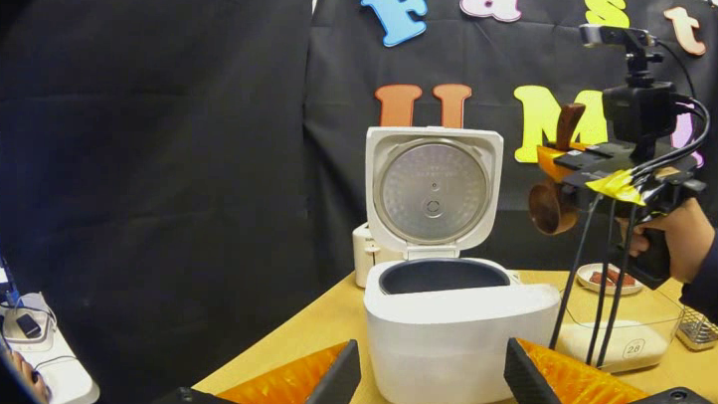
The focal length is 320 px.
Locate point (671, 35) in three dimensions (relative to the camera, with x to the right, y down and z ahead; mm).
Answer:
(1056, -743, 559)

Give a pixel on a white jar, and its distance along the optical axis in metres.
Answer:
[363, 253], 0.692 metres

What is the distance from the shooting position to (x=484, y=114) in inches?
34.24

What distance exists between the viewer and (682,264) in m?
0.16

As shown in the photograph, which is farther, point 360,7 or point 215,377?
point 360,7

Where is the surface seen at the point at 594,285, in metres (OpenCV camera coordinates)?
(0.522, 0.221, 0.553)

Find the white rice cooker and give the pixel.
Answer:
(456, 332)

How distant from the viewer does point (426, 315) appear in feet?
0.87

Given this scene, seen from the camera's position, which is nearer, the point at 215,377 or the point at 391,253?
the point at 215,377

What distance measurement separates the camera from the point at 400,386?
0.919 feet

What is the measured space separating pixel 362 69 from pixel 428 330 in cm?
96.2

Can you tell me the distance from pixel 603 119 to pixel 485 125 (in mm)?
385

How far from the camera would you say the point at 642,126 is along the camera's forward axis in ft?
0.59

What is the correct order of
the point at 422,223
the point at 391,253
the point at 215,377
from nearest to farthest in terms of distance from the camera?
the point at 215,377
the point at 422,223
the point at 391,253

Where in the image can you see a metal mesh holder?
[698,329]

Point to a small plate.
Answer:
[606,279]

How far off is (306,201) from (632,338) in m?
0.95

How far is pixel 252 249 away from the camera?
0.88 meters

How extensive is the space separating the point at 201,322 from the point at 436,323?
75.3 cm

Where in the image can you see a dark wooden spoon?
[554,205]

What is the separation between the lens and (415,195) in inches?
19.81

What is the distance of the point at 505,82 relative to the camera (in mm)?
834
